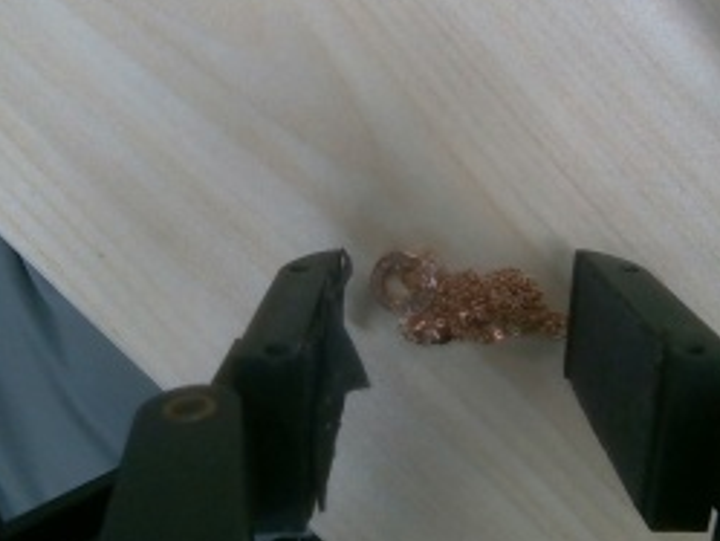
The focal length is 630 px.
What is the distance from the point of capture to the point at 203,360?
12.9 cm

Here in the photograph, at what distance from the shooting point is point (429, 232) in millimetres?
110

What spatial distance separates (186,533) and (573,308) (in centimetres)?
7.3

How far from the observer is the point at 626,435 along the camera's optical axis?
0.07m

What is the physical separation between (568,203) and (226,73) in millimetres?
62

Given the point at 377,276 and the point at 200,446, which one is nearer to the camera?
the point at 200,446

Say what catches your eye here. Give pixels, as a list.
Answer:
- chain [466, 302]

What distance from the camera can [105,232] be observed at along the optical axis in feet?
0.41

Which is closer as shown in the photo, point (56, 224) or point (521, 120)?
point (521, 120)

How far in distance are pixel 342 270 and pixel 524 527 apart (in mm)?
68

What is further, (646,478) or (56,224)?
(56,224)

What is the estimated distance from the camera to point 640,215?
0.10 metres

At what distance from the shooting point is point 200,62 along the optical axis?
10.9cm

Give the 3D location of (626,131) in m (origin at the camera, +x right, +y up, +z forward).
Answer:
(0.043, 0.023, 0.099)

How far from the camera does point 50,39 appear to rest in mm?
113

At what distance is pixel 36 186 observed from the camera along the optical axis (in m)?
0.12

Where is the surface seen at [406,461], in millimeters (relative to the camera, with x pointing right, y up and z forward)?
(10, -39, 128)
